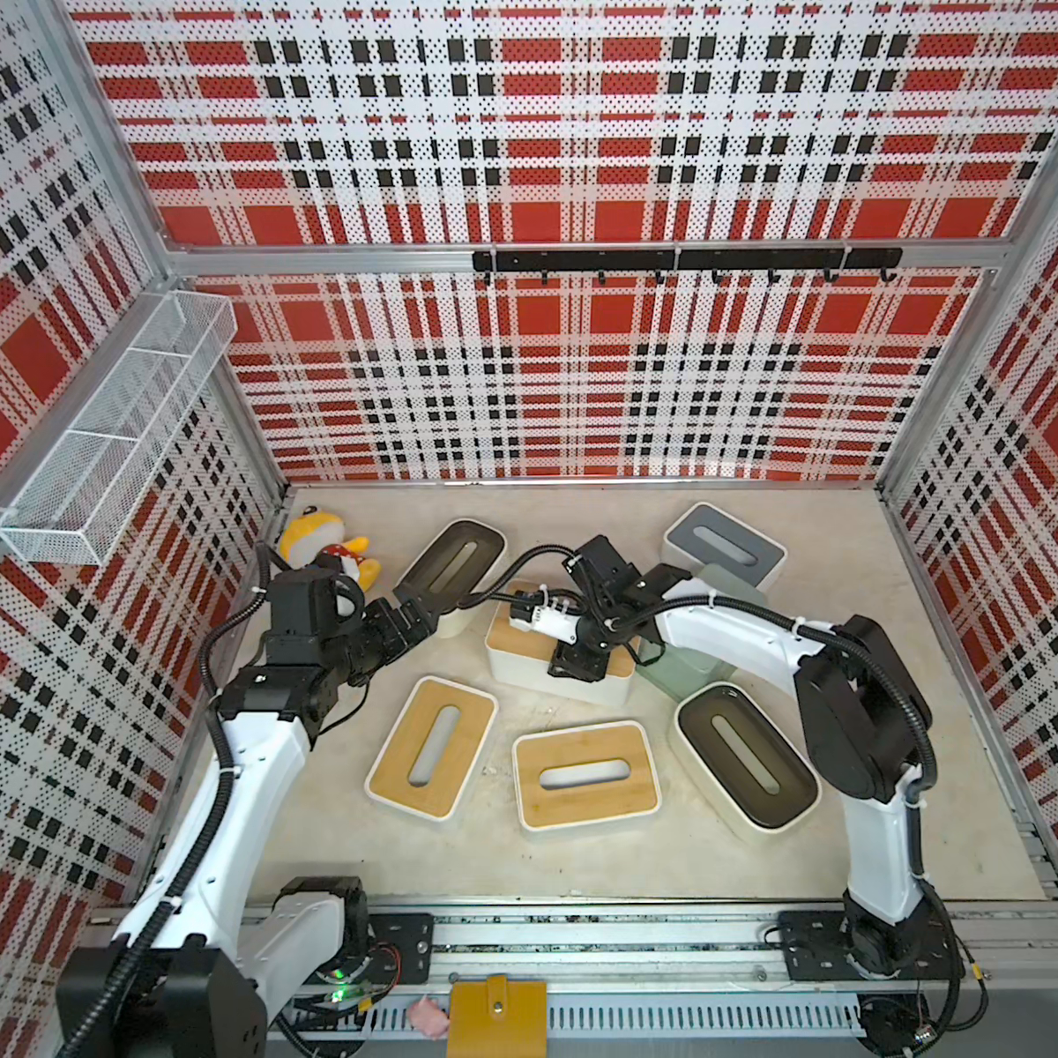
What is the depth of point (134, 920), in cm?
40.7
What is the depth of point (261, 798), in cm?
48.4
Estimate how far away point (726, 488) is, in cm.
130.6
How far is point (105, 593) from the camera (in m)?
0.81
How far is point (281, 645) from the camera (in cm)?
60.3
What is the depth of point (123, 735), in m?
0.84
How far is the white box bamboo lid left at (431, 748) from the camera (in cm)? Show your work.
Edges: (408, 813), (454, 682)
Physical size: about 17.6 cm
Size in the image = sqrt((454 - 408)^2 + (813 - 682)^2) = 139 px
Focal length: about 650 px
Distance from the camera = focal length * physical size / size in the image = 650 * 17.6 / 139 = 82.3 cm
